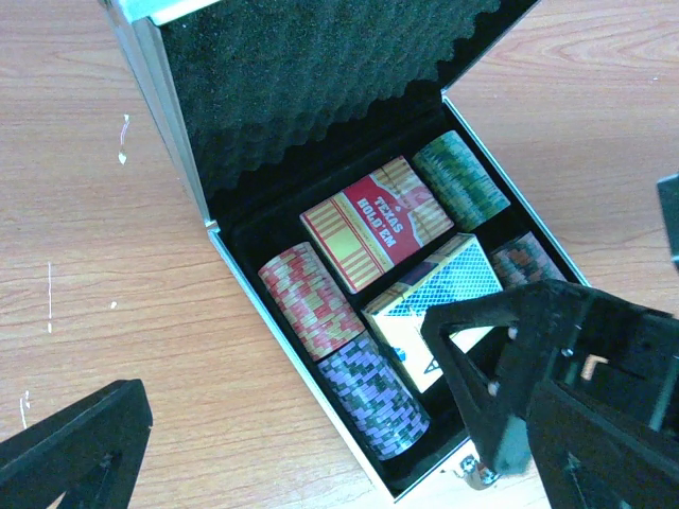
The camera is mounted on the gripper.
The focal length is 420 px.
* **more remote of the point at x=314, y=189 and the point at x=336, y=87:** The point at x=314, y=189
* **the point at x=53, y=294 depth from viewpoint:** 10.7 inches
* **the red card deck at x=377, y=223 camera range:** 11.4 inches
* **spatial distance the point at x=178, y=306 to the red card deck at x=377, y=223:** 5.8 inches
